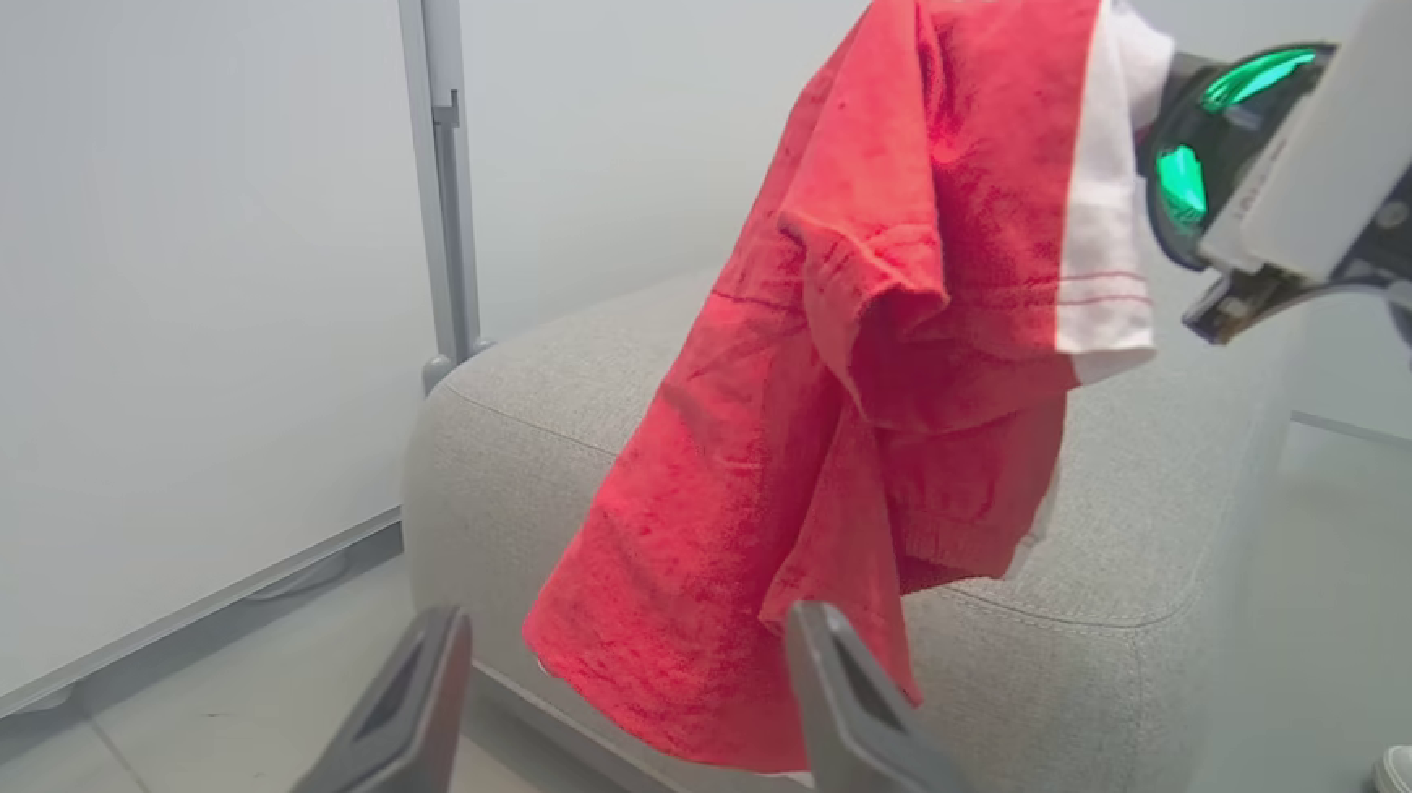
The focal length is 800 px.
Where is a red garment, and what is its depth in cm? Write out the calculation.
Pixel: (832, 467)
Edge pixels: (716, 283), (1054, 460)
Size in pixels = √((1054 − 716)² + (460 − 283)²) = 382 px
Actual size ≈ 9.9 cm
Depth = focal length × actual size / size in pixels = 800 × 9.9 / 382 = 20.7 cm
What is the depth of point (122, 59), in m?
0.573
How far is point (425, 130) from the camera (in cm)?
80.6
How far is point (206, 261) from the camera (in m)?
0.679
